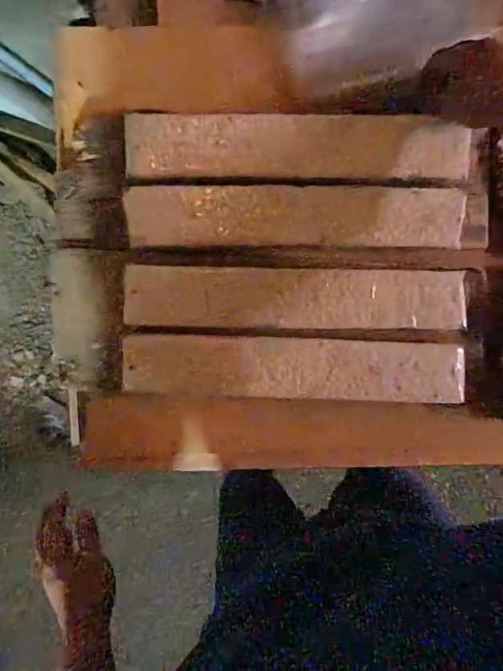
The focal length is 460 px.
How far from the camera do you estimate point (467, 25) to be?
22.70 inches

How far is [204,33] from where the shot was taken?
0.541 metres

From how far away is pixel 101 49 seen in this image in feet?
1.781

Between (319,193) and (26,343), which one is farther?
(26,343)

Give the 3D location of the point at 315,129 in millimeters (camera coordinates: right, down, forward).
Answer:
(69, -224, 497)

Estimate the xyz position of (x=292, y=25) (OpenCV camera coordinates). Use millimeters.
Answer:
(48, -359, 530)

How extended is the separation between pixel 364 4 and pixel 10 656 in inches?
75.71

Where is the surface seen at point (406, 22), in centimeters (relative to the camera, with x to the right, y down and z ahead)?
(19.9, -40.2, 58.8)

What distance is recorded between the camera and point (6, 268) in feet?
4.814

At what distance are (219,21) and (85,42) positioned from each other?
0.160 m

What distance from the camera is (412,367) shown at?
1.662 ft

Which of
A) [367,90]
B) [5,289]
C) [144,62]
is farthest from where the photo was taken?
[5,289]

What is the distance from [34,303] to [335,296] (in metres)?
1.344

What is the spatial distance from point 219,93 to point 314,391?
36.8 cm

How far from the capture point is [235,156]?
506 mm

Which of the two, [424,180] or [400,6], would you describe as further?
[400,6]

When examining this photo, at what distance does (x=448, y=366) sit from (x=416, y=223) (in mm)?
162

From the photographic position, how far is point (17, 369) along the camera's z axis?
1.548m

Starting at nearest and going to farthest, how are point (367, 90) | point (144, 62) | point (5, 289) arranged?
1. point (367, 90)
2. point (144, 62)
3. point (5, 289)

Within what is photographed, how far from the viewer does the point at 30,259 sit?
1.449 meters

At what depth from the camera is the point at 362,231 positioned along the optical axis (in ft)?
1.666

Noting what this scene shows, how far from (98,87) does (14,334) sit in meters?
1.157

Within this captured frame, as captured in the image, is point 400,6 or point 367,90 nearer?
point 367,90
